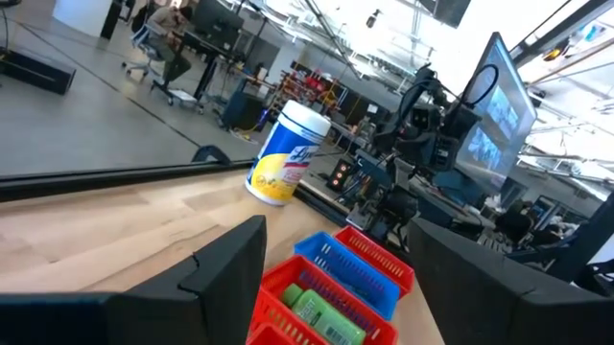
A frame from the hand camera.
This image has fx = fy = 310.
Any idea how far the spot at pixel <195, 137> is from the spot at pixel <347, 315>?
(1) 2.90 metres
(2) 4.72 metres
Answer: (1) 2.90 metres
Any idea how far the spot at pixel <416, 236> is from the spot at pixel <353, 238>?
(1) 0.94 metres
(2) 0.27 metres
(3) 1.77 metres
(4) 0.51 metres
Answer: (4) 0.51 metres
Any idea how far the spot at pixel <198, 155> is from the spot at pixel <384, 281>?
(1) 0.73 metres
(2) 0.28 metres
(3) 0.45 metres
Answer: (3) 0.45 metres
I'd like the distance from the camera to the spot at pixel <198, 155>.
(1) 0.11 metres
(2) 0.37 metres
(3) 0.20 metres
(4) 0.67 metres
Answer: (4) 0.67 metres
